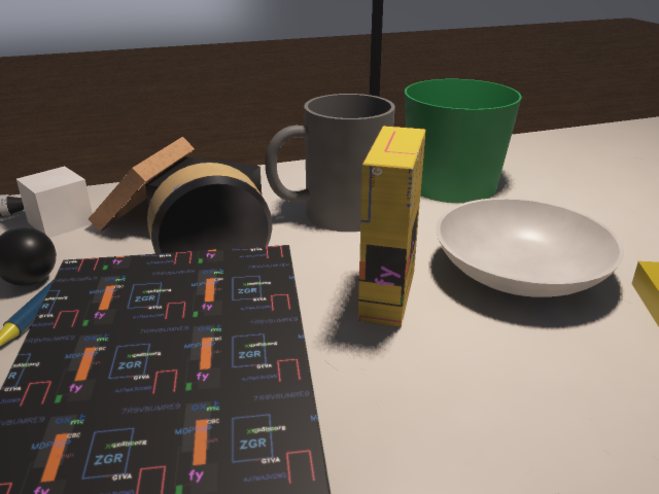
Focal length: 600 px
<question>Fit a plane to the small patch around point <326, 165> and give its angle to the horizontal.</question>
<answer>90 deg</answer>
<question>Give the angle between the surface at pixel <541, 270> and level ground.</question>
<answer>0 deg</answer>
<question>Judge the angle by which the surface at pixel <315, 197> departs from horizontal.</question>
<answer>90 deg</answer>
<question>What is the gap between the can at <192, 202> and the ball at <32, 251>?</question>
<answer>0.072 m</answer>
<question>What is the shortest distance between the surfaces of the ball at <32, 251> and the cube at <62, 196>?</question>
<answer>0.046 m</answer>
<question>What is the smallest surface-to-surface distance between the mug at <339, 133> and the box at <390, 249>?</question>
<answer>0.061 m</answer>
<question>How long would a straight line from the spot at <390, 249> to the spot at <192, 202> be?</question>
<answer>0.137 m</answer>
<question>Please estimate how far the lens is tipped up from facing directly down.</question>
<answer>61 deg</answer>
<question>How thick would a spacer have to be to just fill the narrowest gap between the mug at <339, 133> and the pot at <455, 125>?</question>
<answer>0.033 m</answer>
